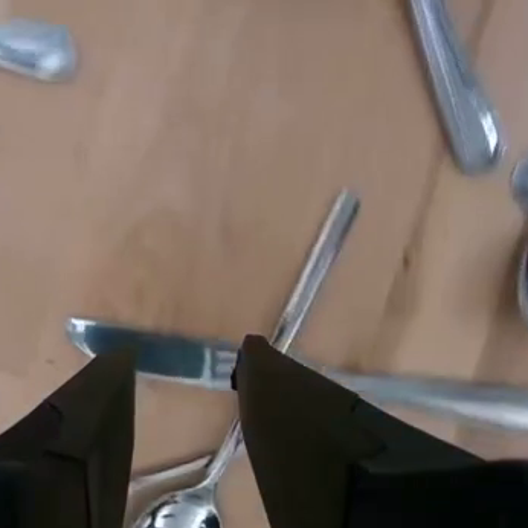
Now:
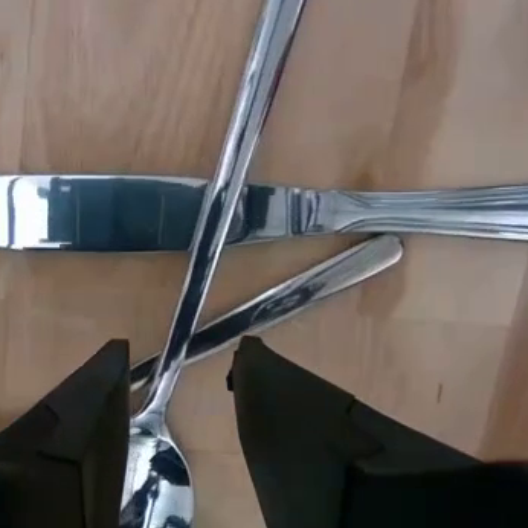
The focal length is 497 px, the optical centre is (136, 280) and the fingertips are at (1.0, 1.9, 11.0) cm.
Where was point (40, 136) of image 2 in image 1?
[169, 313]
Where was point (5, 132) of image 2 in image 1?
[150, 308]
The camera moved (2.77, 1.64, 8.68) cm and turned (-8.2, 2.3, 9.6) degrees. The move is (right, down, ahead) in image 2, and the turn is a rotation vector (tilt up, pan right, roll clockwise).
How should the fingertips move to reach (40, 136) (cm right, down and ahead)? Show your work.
Same point in image 1: (169, 313)
Lens distortion: small
Without the rotation = (169, 313) rotated by (8.2, -2.3, -9.6) degrees = (148, 238)
Disparity in x = 148 - 40 = 108 px
Pixels from centre = 148 - 136 = 12 px
Depth = (focal length * move right - pixels from centre * move ahead) / disparity = (497 * 2.77 - 12 * 8.68) / 108 = (1376.69 - 104.16) / 108 = 1272.53 / 108 = 11.8 cm
Right of the camera = (x - centre x) * depth / focal length = (40 - 136) * 11.8 / 497 = -2.3 cm
Down from the camera = (y - centre y) * depth / focal length = (136 - 280) * 11.8 / 497 = -3.4 cm
Offset = (right, down, depth) - fingertips = (-2.3, -3.4, 11.8) - (1.0, 1.9, 11.0) = (-3.3, -5.3, 0.8) cm
Would closing now pinch that exact spot? no
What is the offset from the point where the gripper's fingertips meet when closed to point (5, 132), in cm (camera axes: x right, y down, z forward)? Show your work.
Same point in image 1: (150, 308)
Lens distortion: small
Without the rotation = (150, 308) rotated by (8.2, -2.3, -9.6) degrees = (129, 236)
Disparity in x = 129 - 5 = 124 px
Pixels from centre = 129 - 136 = -7 px
Depth = (focal length * move right - pixels from centre * move ahead) / disparity = (497 * 2.77 - (-7) * 8.68) / 124 = (1376.69 - (-60.76)) / 124 = 1437.45 / 124 = 11.6 cm
Right of the camera = (x - centre x) * depth / focal length = (5 - 136) * 11.6 / 497 = -3.1 cm
Down from the camera = (y - centre y) * depth / focal length = (132 - 280) * 11.6 / 497 = -3.5 cm
Offset = (right, down, depth) - fingertips = (-3.1, -3.5, 11.6) - (1.0, 1.9, 11.0) = (-4.1, -5.4, 0.6) cm
Would closing now pinch that exact spot? no
